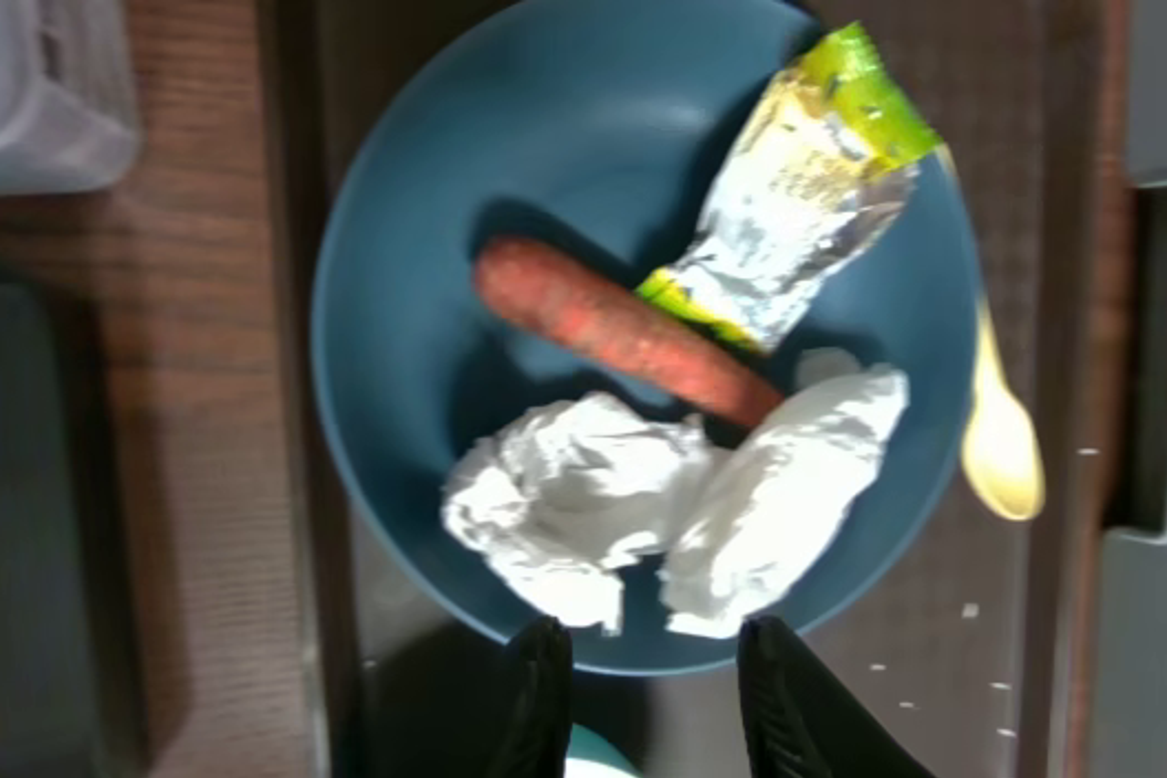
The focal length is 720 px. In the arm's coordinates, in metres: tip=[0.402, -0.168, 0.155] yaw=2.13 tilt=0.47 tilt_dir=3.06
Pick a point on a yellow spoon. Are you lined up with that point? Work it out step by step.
Yellow spoon: at (1004, 474)
Going straight down, the gripper lands at: (528, 486)
Gap right in the image ≈ 0.200 m
Gap up in the image ≈ -0.012 m
Image right, in the arm's axes = (cos(yaw), sin(yaw)) = (cos(2.13), sin(2.13)) = (-0.531, 0.848)
Image up, in the arm's axes = (-sin(yaw), cos(yaw)) = (-0.848, -0.531)
Move = gap right × image right + gap up × image up = 0.200 × (-0.531, 0.848) + (-0.012) × (-0.848, -0.531) = (-0.096, 0.176) m
Target = tip + move = (0.402, -0.168) + (-0.096, 0.176) = (0.306, 0.008) m
Length of the move = √((-0.096)² + 0.176²) = 0.200 m
Lined up (within 0.02 m)? 0.200 ≥ 0.02, so no
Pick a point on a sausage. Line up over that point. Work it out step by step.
Sausage: at (538, 288)
Going straight down, the gripper lands at: (528, 486)
Gap right in the image ≈ 0.005 m
Gap up in the image ≈ 0.056 m
Image right, in the arm's axes = (cos(yaw), sin(yaw)) = (cos(2.13), sin(2.13)) = (-0.531, 0.848)
Image up, in the arm's axes = (-sin(yaw), cos(yaw)) = (-0.848, -0.531)
Move = gap right × image right + gap up × image up = 0.005 × (-0.531, 0.848) + 0.056 × (-0.848, -0.531) = (-0.050, -0.025) m
Target = tip + move = (0.402, -0.168) + (-0.050, -0.025) = (0.352, -0.193) m
Length of the move = √((-0.050)² + (-0.025)²) = 0.056 m
Lined up already (within 0.02 m)? 0.056 ≥ 0.02, so no
